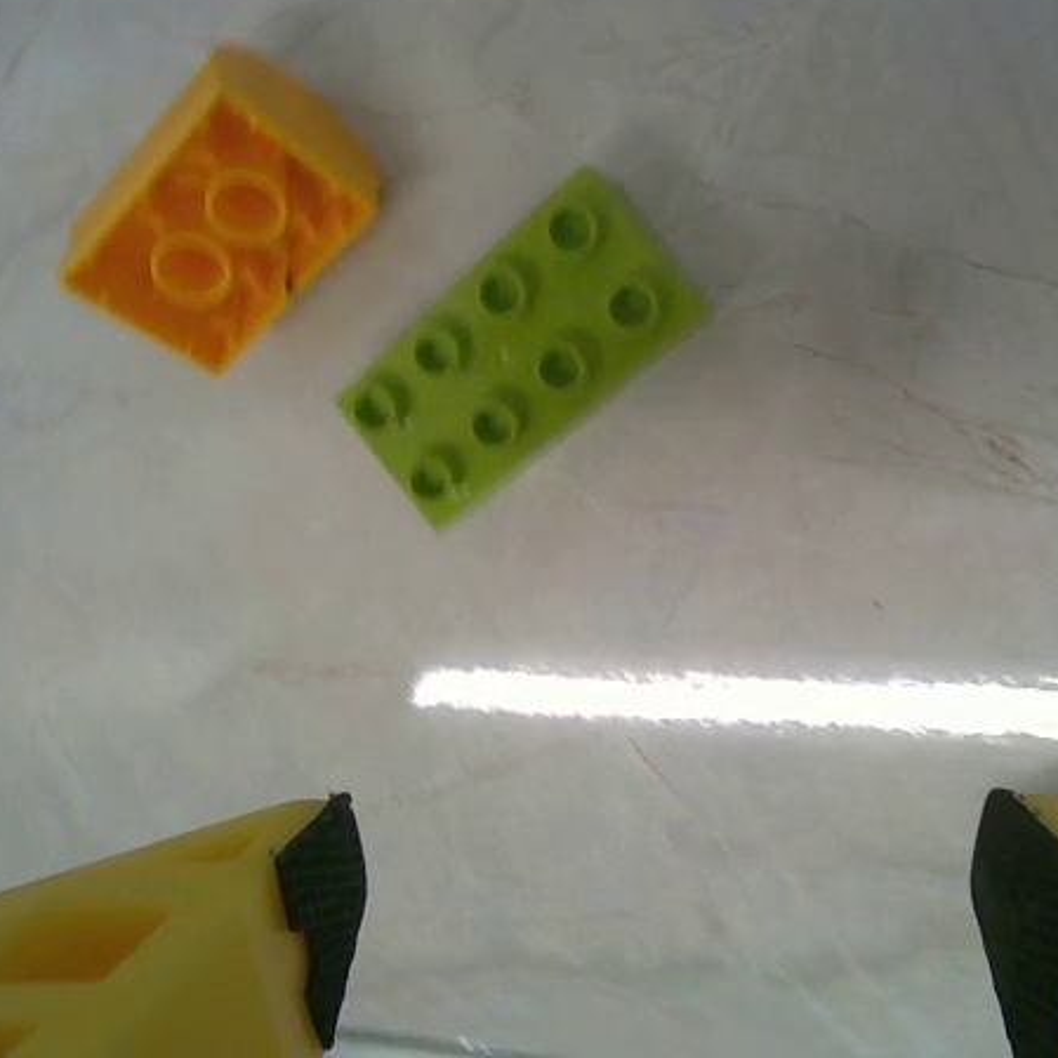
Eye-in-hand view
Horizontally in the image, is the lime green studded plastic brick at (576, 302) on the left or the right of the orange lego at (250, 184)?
right

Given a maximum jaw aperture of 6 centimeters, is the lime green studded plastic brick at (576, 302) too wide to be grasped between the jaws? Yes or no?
no

